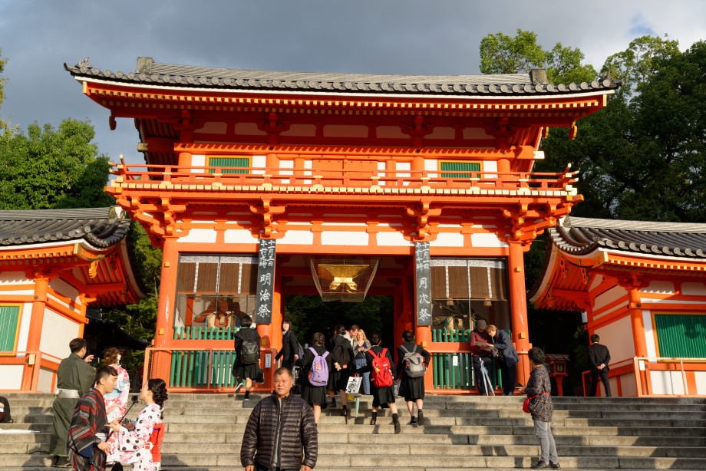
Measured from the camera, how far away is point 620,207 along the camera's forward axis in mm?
25922

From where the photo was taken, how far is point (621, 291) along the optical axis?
14.9m

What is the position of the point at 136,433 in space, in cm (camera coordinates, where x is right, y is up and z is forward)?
(-207, -189, 576)

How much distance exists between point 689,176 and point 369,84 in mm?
17630

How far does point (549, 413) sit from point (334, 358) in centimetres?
371

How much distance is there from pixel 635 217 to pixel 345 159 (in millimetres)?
14888

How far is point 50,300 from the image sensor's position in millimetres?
15016

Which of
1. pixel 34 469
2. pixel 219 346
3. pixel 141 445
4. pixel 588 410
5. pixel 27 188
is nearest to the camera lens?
pixel 141 445

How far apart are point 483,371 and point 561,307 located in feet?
22.9

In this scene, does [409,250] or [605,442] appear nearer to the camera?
[605,442]

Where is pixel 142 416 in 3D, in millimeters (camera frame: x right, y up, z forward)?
(-2030, -1742, 5801)

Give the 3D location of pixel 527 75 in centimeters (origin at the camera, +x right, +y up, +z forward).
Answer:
(578, 530, 1992)

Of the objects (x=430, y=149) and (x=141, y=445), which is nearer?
(x=141, y=445)

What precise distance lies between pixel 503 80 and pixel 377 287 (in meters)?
7.99

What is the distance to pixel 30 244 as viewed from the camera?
13680mm

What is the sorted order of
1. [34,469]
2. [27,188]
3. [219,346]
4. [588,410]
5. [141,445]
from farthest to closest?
[27,188], [219,346], [588,410], [34,469], [141,445]

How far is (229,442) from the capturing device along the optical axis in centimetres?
920

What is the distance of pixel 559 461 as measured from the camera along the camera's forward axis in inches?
342

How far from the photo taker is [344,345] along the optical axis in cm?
1058

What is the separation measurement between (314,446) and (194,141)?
11.6 m

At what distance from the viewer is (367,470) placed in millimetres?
8250

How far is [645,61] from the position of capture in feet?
100

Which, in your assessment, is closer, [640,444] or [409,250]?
[640,444]
